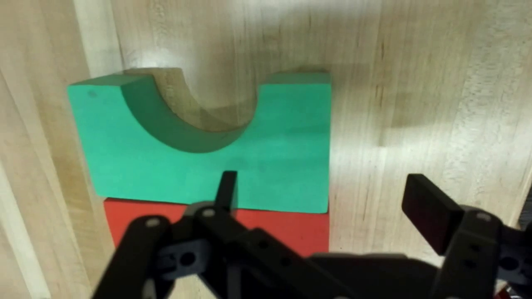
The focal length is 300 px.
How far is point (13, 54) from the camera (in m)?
0.22
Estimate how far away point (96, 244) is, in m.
0.28
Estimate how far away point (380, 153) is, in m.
0.19
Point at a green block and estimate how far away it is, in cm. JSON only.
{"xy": [200, 174], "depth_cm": 18.2}
